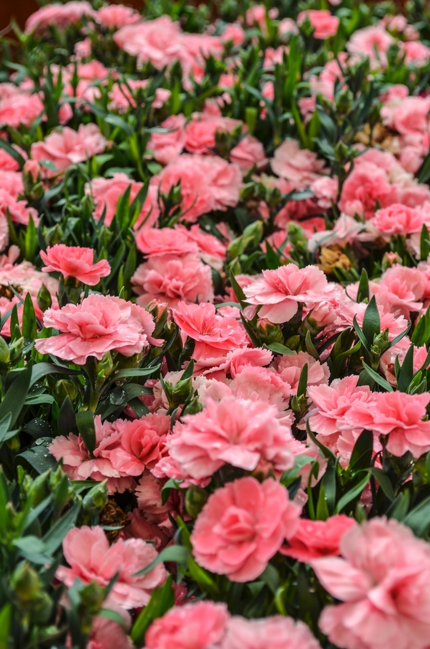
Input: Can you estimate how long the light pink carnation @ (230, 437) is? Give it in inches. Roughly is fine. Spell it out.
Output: two inches
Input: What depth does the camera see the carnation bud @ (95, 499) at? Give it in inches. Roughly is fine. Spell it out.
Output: eighteen inches
